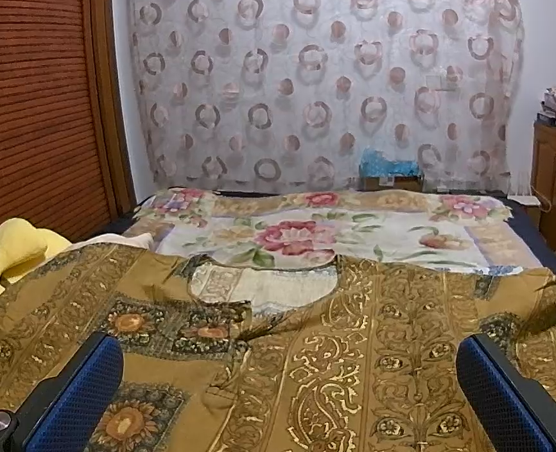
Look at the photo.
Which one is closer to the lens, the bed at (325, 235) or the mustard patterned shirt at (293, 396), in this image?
The mustard patterned shirt
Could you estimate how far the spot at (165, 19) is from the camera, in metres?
2.054m
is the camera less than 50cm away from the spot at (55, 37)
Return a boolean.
False
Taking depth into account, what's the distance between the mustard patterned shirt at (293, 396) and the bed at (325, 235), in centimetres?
92.9cm
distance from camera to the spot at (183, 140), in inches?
92.5in
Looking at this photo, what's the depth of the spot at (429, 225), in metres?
1.179m
